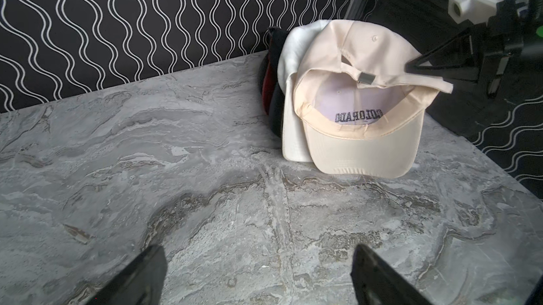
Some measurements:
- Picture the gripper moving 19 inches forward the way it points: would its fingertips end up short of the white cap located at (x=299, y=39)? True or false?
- false
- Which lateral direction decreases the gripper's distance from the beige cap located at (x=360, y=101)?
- right
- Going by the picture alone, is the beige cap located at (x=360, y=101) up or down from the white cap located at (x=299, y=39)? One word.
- down
